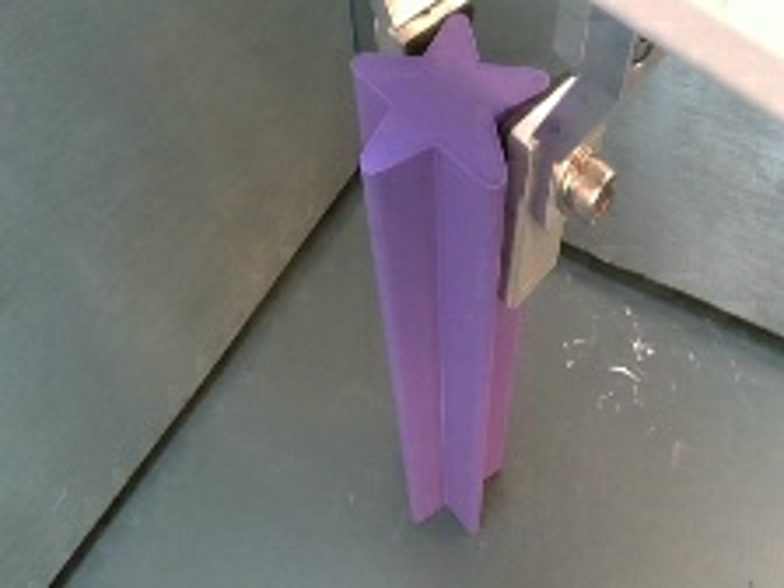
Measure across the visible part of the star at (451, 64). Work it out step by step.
Actual span ≈ 3.3 cm
Edge pixels: (444, 155), (456, 15)
Span in the image = √((456 − 444)² + (155 − 15)²) = 141 px
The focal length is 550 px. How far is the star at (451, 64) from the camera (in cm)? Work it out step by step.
Distance from the camera = focal length × actual span ÷ span in the image = 550 × 3.3 ÷ 141 = 12.9 cm
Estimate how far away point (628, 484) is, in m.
0.23
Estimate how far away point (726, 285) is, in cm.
26.3
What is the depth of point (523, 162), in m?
0.13
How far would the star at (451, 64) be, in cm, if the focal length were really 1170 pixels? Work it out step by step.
Distance from the camera = focal length × actual span ÷ span in the image = 1170 × 3.3 ÷ 141 = 27.4 cm
